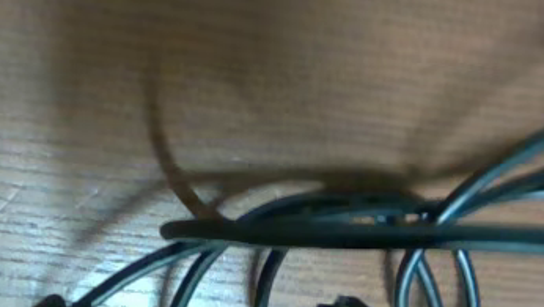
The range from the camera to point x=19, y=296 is 14.4 cm.
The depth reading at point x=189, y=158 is 15.2 cm.
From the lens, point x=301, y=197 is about 16.2 cm away.
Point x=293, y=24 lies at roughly 15.4 cm from the camera.
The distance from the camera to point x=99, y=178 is 14.5 cm.
